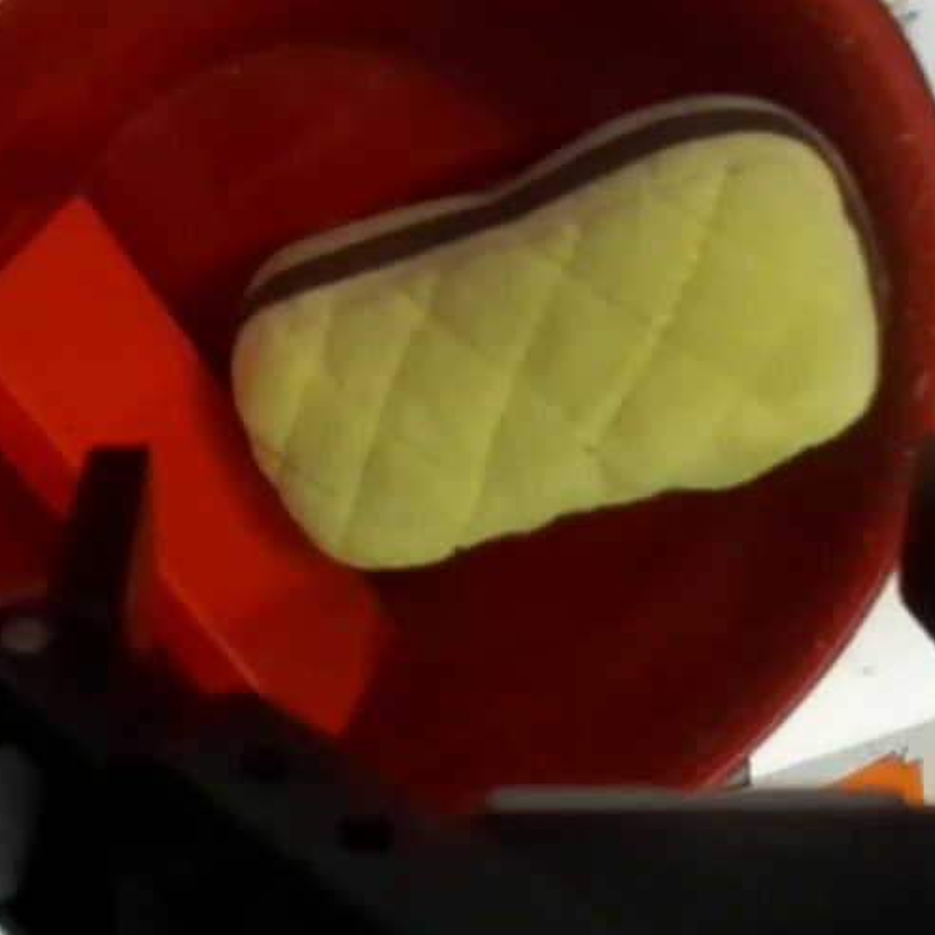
Q1. Which side of the yellow plushy, right or left from the camera's view, can a gripper come in from sideways with no risk of bumping the orange block at pixel <57, 352>?
Options: left | right
A1. right

Q2. A hand reaching in from which edge of the photo is less likely to knock the orange block at pixel <57, 352>, right or left?
Options: left | right
A2. right

